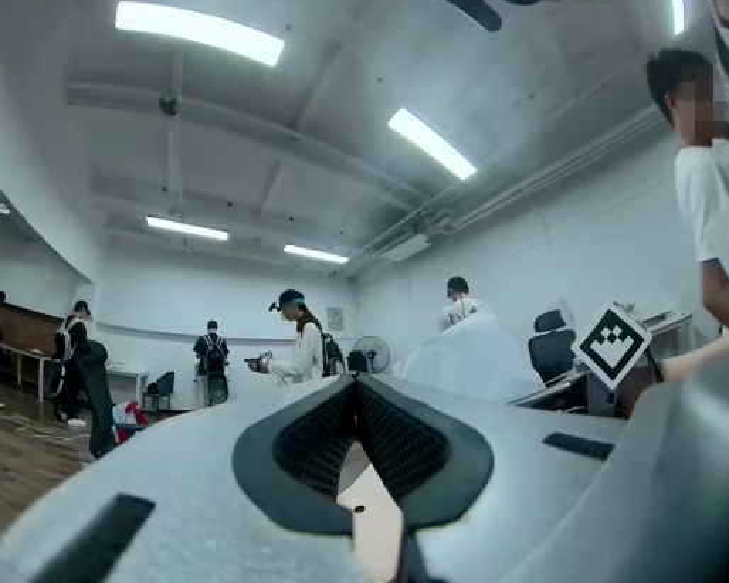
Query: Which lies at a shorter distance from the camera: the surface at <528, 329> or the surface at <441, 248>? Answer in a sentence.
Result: The closer one is the surface at <528, 329>.
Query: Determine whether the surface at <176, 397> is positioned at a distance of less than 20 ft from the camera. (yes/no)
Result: yes
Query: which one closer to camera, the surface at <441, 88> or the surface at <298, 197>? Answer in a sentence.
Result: That would be the surface at <441, 88>.
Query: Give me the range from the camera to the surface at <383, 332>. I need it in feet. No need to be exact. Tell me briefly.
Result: Maybe 16 ft.
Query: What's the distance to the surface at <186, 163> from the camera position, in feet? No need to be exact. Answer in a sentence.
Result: It's 7 ft away.
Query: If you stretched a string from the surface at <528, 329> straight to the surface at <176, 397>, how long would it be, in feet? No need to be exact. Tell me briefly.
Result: Close to 19 ft.
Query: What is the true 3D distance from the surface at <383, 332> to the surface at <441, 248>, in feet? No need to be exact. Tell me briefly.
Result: Best guess: 7 ft.
